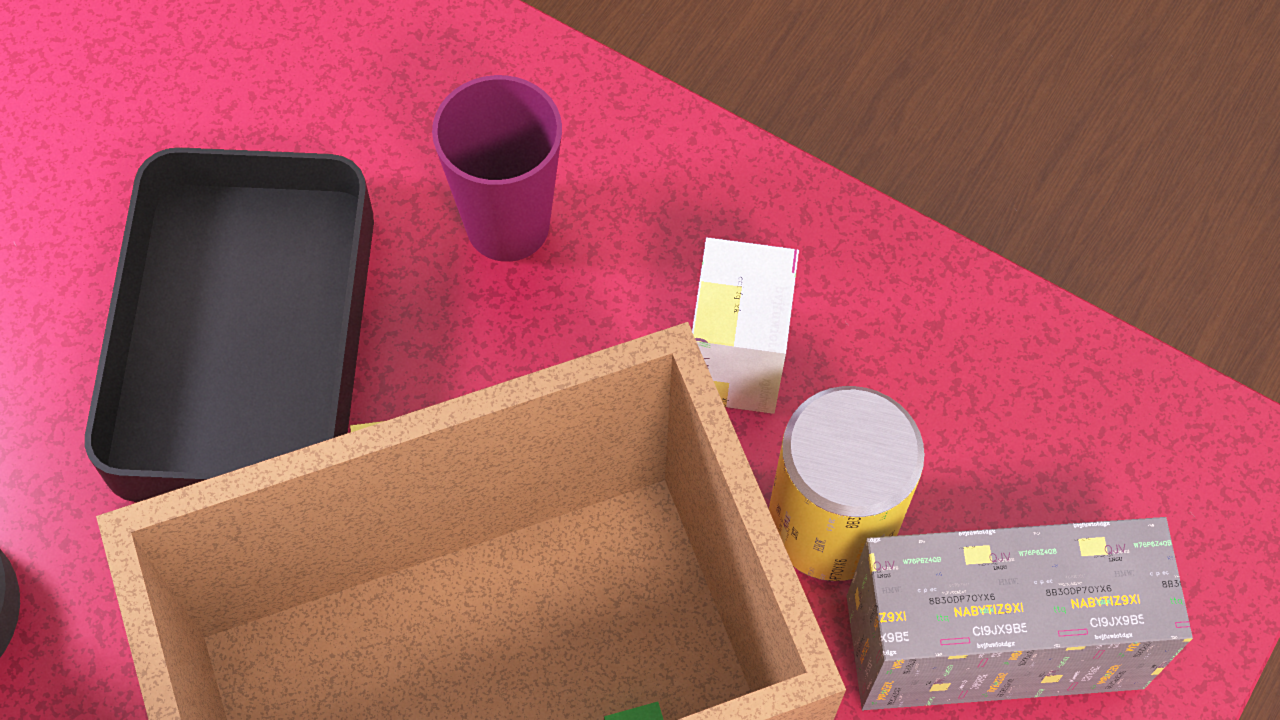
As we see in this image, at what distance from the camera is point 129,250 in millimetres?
1071

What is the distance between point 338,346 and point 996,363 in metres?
0.39

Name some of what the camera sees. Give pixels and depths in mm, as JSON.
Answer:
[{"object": "tray", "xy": [229, 316], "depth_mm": 1090}, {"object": "box", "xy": [745, 320], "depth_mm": 1002}]

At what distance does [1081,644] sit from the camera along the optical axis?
90.9cm

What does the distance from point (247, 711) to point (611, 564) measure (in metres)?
0.21

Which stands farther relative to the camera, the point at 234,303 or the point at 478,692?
the point at 234,303

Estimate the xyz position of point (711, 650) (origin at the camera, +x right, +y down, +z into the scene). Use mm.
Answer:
(40, 161, 1002)

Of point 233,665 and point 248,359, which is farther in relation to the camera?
point 248,359

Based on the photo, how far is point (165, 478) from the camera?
1004mm

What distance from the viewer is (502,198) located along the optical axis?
102.6 centimetres

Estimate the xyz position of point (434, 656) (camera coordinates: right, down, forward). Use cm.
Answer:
(-11.3, 16.4, 99.9)

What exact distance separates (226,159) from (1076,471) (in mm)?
541

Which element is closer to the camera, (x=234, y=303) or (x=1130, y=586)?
(x=1130, y=586)

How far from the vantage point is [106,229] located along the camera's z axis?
1118mm

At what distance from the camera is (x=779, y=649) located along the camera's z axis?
87.2 centimetres

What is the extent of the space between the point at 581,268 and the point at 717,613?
23.5 centimetres

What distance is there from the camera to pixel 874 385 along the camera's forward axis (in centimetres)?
107.7

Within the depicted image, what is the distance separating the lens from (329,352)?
1080 mm
